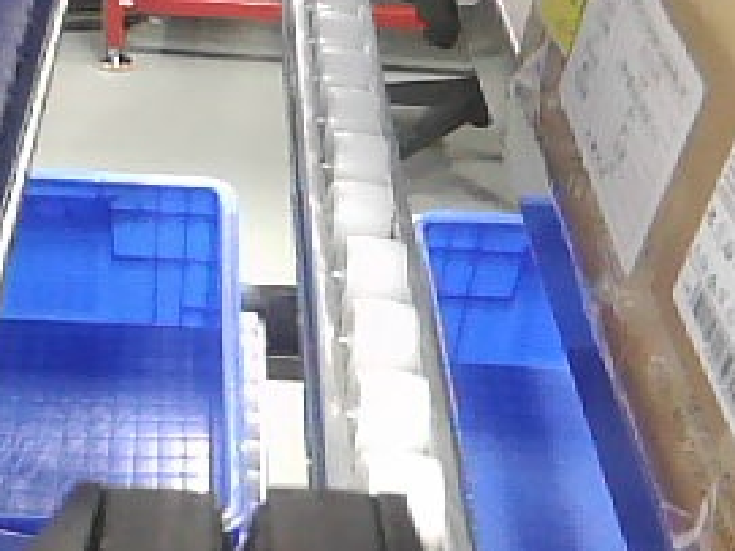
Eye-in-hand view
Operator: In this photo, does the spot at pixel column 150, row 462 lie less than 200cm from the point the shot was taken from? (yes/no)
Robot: Yes.
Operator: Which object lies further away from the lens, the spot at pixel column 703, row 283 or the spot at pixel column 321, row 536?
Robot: The spot at pixel column 703, row 283.
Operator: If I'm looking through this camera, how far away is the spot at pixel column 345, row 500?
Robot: About 11.2cm.
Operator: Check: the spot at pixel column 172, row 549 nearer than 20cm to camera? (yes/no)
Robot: Yes.
